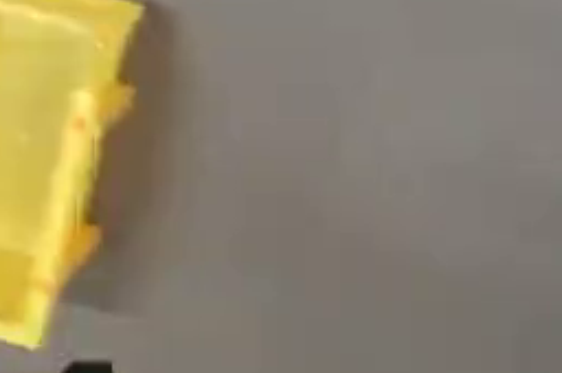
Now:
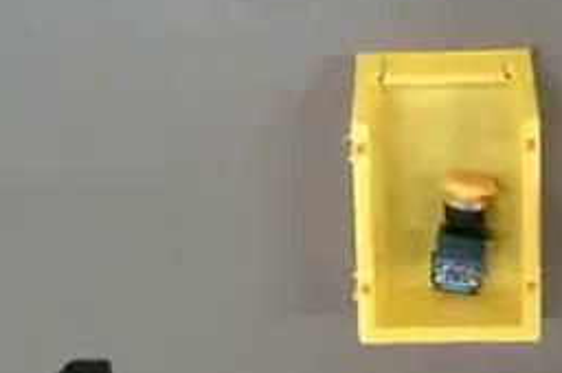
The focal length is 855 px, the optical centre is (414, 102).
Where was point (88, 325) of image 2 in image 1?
out of view
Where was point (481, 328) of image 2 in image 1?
out of view
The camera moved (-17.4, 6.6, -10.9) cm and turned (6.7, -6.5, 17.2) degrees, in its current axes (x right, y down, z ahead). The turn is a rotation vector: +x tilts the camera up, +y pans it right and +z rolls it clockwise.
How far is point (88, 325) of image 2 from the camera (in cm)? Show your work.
In image 1: out of view, so can't triangulate
Estimated depth ≈ 62.2 cm
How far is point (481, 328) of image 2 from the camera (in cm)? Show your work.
In image 1: out of view, so can't triangulate
Estimated depth ≈ 54.9 cm
